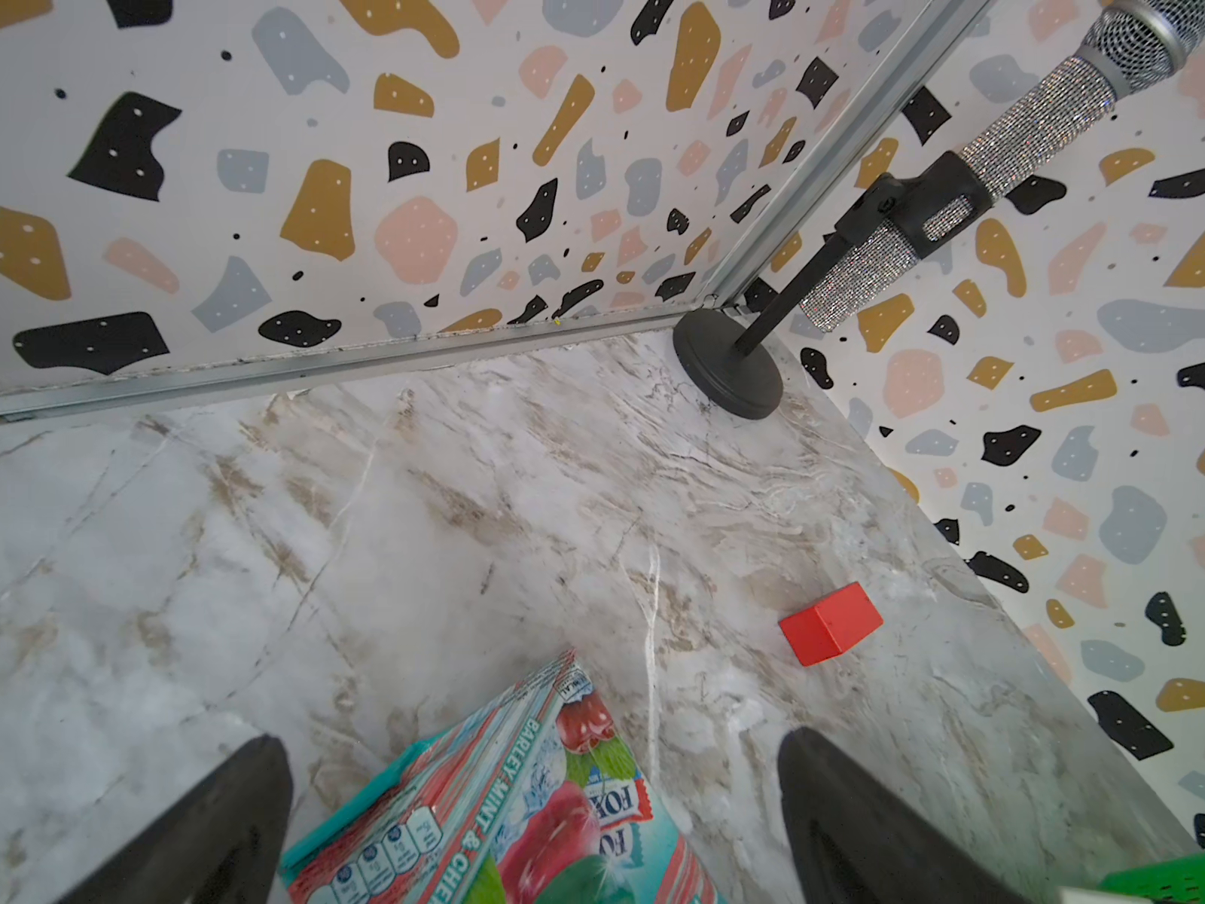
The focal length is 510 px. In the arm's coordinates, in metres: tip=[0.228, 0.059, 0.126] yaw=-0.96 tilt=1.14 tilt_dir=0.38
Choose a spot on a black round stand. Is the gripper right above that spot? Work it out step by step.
Black round stand: pixel (739, 381)
Where the gripper would land: (397, 803)
Offset right in the picture ≈ 0.240 m
Offset up in the picture ≈ 0.285 m
Picture right, in the arm's axes = (cos(yaw), sin(yaw)) = (cos(-0.96), sin(-0.96)) = (0.574, -0.819)
Picture up, in the arm's axes = (-sin(yaw), cos(yaw)) = (0.819, 0.574)
Move = offset right · picture right + offset up · picture up = 0.240 · (0.574, -0.819) + 0.285 · (0.819, 0.574) = (0.371, -0.033) m
Goal = tip + move = (0.228, 0.059) + (0.371, -0.033) = (0.599, 0.026) m
Length of the move = √(0.371² + (-0.033)²) = 0.372 m
Lined up (within 0.02 m)? 0.372 ≥ 0.02, so no
